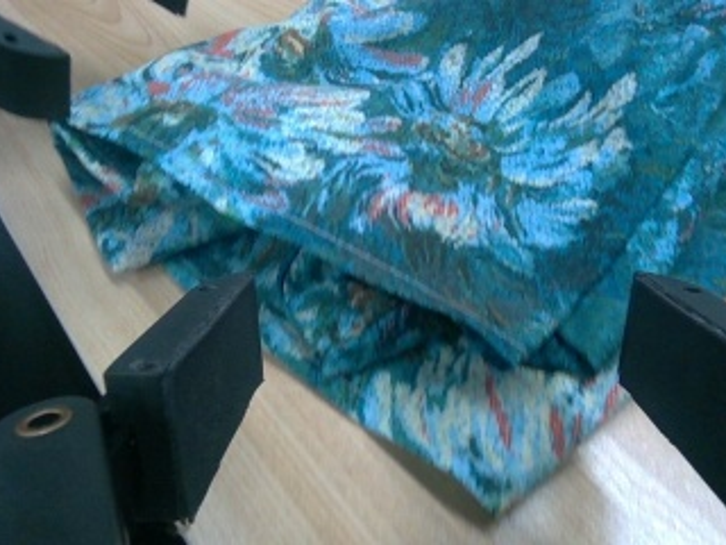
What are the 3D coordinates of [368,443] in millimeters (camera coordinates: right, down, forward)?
(2, 45, 129)

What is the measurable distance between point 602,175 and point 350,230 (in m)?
0.081

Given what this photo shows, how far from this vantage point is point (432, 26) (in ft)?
0.623

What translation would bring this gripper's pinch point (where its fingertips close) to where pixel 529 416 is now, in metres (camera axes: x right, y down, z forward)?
(0.024, 0.029, 0.006)

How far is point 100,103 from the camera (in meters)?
0.163

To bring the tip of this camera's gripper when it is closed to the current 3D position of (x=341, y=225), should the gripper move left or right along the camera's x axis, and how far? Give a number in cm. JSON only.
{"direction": "left", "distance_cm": 2.2}

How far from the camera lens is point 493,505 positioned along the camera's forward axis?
108 millimetres

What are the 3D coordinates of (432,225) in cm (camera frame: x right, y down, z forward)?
(1.9, -1.3, 13.3)

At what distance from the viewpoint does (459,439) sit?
0.117 metres

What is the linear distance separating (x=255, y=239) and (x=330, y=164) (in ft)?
0.163

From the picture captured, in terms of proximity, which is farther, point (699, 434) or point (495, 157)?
point (495, 157)

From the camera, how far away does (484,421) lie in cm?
12.0

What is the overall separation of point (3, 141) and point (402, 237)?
209 millimetres

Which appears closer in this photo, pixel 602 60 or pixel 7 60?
pixel 7 60

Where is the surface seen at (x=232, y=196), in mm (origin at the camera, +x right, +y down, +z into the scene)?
(-34, -20, 132)

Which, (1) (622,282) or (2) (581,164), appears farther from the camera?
(2) (581,164)

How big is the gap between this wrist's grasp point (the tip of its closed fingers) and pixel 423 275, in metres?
0.011

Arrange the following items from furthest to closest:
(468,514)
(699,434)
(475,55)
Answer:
1. (475,55)
2. (468,514)
3. (699,434)

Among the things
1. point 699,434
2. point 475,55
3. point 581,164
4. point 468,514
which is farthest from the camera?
point 475,55

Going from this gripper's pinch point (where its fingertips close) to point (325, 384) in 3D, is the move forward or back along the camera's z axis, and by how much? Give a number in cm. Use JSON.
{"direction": "forward", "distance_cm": 2.7}

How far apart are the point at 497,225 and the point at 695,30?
8.3cm

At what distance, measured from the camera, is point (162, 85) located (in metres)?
0.162

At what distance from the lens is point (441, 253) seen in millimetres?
127

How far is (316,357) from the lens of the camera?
14.4 centimetres

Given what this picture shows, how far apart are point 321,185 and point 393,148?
30 millimetres

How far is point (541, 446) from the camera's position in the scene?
11.3cm
